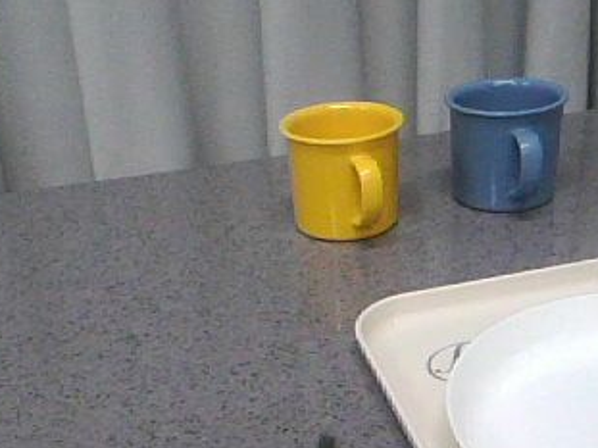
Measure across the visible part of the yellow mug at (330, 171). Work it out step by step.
True span ≈ 6.6 cm
Opposite edges: (291, 171), (397, 171)
Span in pixels = 397 - 291 = 106 px
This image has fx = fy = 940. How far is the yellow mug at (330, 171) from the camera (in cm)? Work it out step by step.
Depth = focal length * true span / span in pixels = 940 * 6.6 / 106 = 58.5 cm
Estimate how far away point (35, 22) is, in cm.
67.6
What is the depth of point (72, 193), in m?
0.712
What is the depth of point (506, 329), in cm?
44.8
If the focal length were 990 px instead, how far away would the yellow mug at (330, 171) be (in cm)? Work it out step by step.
Depth = focal length * true span / span in pixels = 990 * 6.6 / 106 = 61.6 cm
